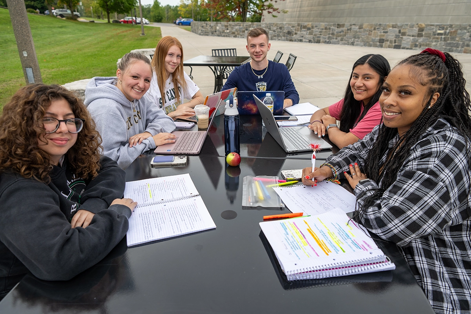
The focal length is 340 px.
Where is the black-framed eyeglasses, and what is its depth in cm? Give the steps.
Location: (68, 122)
Opposite edges: (42, 123), (83, 125)
Size in pixels = sqrt((83 - 42)^2 + (125 - 123)^2) = 41 px
True size: about 11.3 cm
Distance = focal length * true size / size in pixels = 340 * 11.3 / 41 = 93.7 cm
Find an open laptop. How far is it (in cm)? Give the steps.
Location: (289, 133)
Opposite edges: (252, 96), (329, 148)
Size in pixels = sqrt((329 - 252)^2 + (148 - 96)^2) = 93 px
True size: about 41.6 cm
Distance = focal length * true size / size in pixels = 340 * 41.6 / 93 = 152.1 cm
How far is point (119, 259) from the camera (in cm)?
82.2
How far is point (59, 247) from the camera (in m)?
0.75
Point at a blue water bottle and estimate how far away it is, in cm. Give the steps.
Location: (231, 126)
Opposite edges: (231, 94), (232, 152)
Size in pixels = sqrt((232 - 231)^2 + (152 - 94)^2) = 58 px
True size: about 21.7 cm
Distance = focal length * true size / size in pixels = 340 * 21.7 / 58 = 127.2 cm
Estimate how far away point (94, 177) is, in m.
1.09
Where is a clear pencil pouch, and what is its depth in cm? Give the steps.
Location: (260, 192)
Opposite edges: (242, 186), (284, 203)
Size in pixels = sqrt((284 - 242)^2 + (203 - 186)^2) = 45 px
True size: about 14.3 cm
Distance = focal length * true size / size in pixels = 340 * 14.3 / 45 = 108.0 cm
